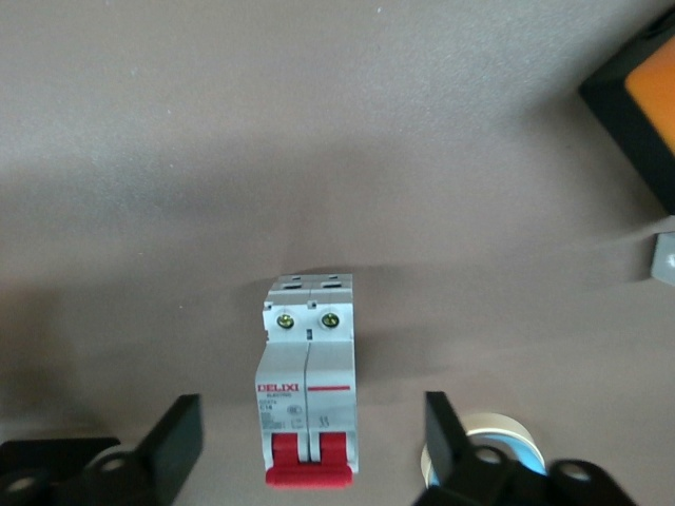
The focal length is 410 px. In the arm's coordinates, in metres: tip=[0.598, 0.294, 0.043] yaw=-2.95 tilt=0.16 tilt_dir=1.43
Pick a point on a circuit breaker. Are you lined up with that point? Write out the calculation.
Circuit breaker: pixel (308, 395)
Where the gripper would land: (313, 403)
Offset right in the image: about 0.001 m
Offset up in the image: about 0.013 m
Image right, in the arm's axes = (cos(yaw), sin(yaw)) = (cos(-2.95), sin(-2.95)) = (-0.982, -0.190)
Image up, in the arm's axes = (-sin(yaw), cos(yaw)) = (0.190, -0.982)
Move = offset right * image right + offset up * image up = 0.001 * (-0.982, -0.190) + 0.013 * (0.190, -0.982) = (0.001, -0.013) m
Target = tip + move = (0.598, 0.294) + (0.001, -0.013) = (0.599, 0.281) m
Length of the move = sqrt(0.001^2 + (-0.013)^2) = 0.013 m
Lined up (within 0.02 m)? 0.013 < 0.02, so yes
